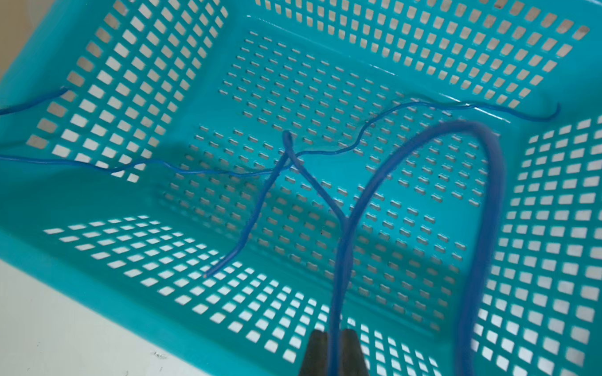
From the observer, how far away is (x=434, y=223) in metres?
0.236

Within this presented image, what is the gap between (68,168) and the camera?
0.214 m

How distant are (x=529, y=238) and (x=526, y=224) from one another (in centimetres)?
1.2

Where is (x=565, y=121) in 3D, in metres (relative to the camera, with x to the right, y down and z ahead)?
(0.195, -0.046, 0.195)

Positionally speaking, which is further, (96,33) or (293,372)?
(96,33)

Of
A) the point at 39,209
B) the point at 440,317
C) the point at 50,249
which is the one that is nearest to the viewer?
the point at 50,249

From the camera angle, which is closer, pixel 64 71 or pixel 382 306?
pixel 64 71

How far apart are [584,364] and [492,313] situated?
67 millimetres

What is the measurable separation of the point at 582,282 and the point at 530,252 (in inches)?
1.64

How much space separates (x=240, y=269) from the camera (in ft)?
0.736

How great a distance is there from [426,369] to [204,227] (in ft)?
0.635

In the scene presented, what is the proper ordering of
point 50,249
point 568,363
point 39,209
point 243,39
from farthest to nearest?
point 243,39
point 39,209
point 50,249
point 568,363

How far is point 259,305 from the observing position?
0.188 meters

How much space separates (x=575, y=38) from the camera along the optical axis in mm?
170

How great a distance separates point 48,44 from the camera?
0.186 meters

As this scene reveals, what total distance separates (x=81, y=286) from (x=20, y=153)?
90 millimetres

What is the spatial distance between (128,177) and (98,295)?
0.120 metres

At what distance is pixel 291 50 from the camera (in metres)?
0.280

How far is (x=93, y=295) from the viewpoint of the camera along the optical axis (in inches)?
6.18

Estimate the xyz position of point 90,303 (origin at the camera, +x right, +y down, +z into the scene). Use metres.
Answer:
(-0.100, 0.051, 0.157)

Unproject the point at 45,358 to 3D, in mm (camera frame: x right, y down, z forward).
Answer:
(-200, 126, 264)

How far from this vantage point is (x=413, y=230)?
0.777 feet

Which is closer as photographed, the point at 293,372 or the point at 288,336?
the point at 293,372
